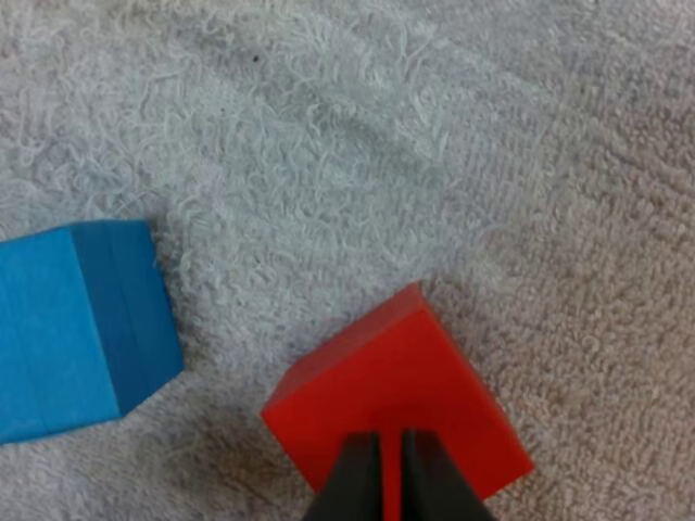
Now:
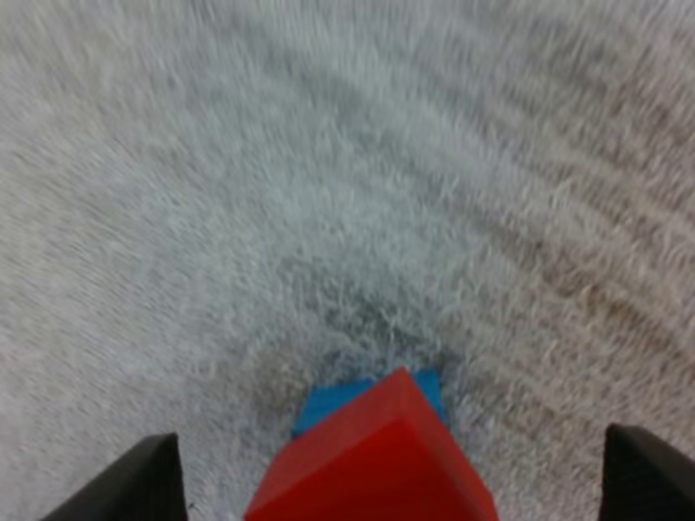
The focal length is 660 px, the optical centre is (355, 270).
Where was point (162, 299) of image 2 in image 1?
out of view
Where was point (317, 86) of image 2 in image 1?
out of view
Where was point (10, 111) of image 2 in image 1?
out of view
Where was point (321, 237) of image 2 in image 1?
out of view
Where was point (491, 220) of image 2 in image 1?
[193, 27]
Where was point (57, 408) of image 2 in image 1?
out of view
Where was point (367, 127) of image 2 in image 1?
out of view
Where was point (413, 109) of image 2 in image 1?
out of view
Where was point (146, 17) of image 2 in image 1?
out of view
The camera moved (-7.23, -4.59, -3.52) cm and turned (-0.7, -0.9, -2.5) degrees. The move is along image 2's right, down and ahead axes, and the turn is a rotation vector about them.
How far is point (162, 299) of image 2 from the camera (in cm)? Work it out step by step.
Same point in image 1: out of view, so can't triangulate
Depth by eye ≈ 19.9 cm
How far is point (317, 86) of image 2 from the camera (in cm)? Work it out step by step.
Same point in image 1: out of view, so can't triangulate
Depth by eye ≈ 18.7 cm
